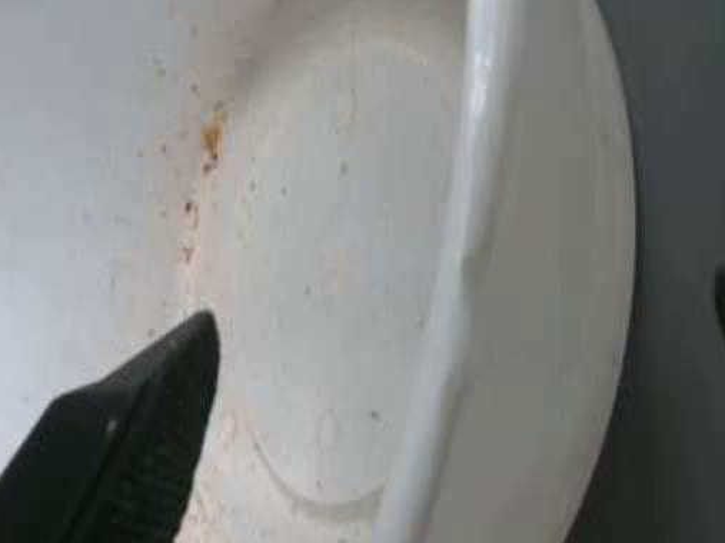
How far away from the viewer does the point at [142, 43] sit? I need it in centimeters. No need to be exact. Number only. 26
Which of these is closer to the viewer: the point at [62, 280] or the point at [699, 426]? point at [699, 426]
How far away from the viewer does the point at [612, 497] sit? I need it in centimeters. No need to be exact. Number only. 17
